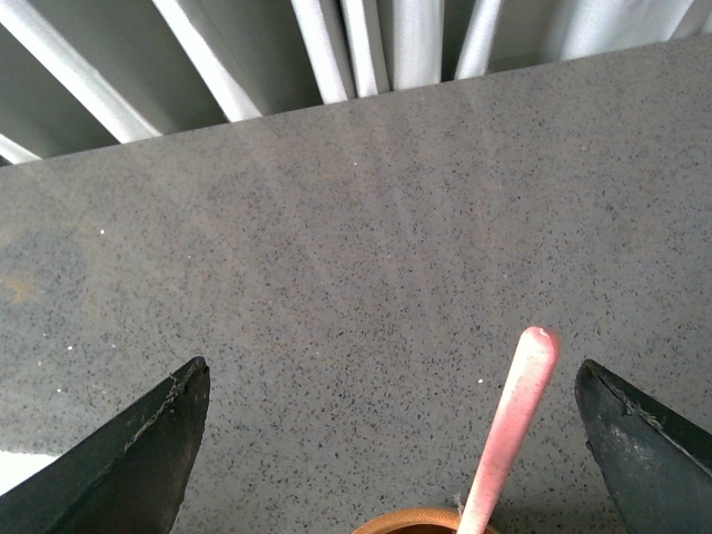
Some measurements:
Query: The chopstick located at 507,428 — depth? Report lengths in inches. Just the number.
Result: 3.7
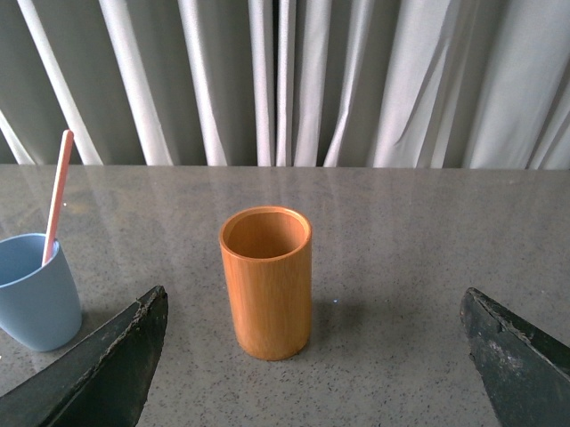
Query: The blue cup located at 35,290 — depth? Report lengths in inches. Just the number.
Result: 12.2
